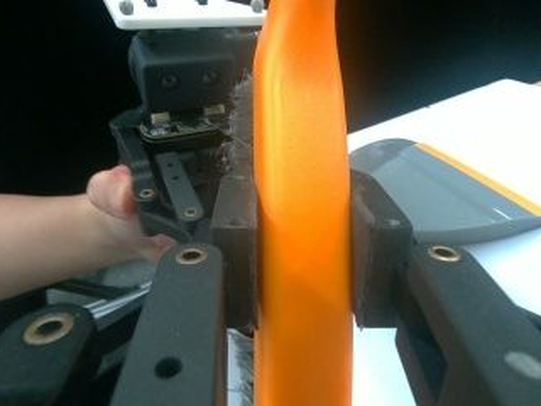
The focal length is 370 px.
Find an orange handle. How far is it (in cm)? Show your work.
Position in the image: (305, 334)
Edges: (260, 203), (349, 202)
Size in pixels = √((349 - 260)² + (203 - 202)²) = 89 px
Physical size ≈ 2.1 cm
Distance from the camera = focal length · physical size / size in pixels = 370 · 2.1 / 89 = 8.7 cm
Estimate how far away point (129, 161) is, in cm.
16.9
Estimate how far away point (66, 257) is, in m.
0.299
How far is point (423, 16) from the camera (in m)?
1.123
